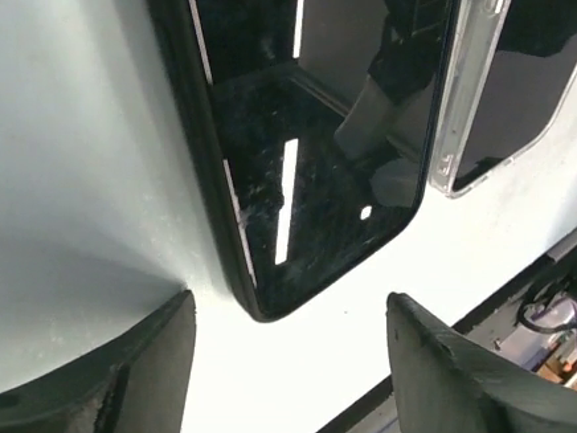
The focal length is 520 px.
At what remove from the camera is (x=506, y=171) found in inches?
10.27

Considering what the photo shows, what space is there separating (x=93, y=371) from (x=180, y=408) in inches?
1.65

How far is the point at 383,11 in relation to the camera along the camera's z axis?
116mm

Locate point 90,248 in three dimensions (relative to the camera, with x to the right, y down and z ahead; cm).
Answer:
(-4.4, 0.7, 11.5)

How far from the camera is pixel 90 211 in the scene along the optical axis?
10.9 cm

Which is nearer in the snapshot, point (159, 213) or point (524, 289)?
point (159, 213)

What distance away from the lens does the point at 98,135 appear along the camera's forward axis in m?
0.10

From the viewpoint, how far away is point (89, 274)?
119mm

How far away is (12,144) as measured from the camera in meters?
0.09

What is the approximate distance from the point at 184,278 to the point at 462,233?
0.18 meters

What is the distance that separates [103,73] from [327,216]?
0.252ft

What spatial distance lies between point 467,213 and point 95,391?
0.22 m

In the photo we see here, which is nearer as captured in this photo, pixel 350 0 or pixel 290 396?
pixel 350 0

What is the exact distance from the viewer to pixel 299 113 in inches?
4.65

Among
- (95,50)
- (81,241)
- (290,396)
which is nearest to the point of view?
(95,50)

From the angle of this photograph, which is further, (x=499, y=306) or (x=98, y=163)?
(x=499, y=306)

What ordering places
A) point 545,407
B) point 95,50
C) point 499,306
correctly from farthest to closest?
point 499,306
point 95,50
point 545,407

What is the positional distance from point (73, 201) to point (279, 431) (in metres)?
0.21

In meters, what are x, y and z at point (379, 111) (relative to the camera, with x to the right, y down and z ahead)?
(0.024, -0.027, 0.138)

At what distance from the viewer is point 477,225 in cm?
28.2

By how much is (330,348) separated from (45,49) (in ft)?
0.64

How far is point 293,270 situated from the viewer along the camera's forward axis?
0.514 feet

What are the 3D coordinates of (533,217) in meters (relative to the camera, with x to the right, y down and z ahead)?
(0.170, 0.001, 0.355)
